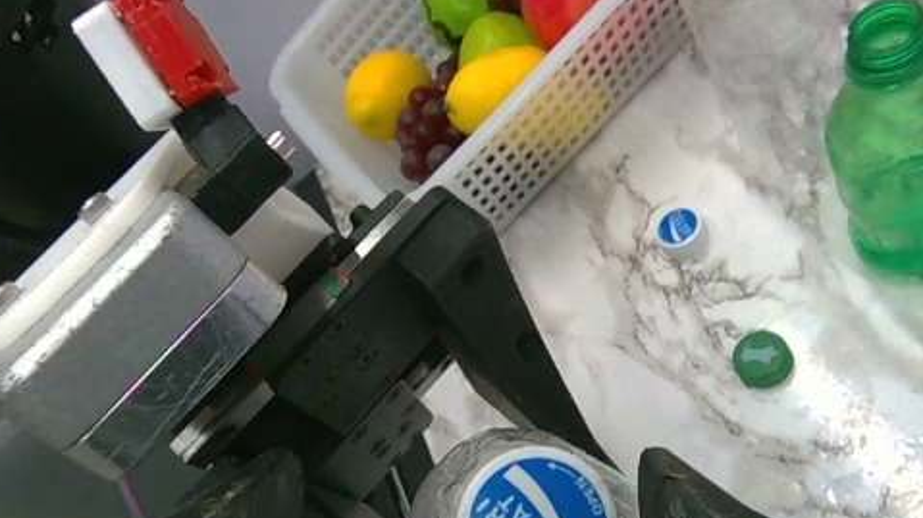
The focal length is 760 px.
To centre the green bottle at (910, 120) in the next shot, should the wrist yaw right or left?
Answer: right
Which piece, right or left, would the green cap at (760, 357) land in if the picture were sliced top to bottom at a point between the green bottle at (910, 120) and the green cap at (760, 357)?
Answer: left
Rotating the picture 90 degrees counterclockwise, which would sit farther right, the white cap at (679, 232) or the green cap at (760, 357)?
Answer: the green cap
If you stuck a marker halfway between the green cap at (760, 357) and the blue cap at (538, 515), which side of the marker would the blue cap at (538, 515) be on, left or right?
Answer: left
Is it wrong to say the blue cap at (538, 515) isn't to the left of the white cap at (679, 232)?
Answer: yes
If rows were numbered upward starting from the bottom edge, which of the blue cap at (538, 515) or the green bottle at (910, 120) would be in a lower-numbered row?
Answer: the blue cap
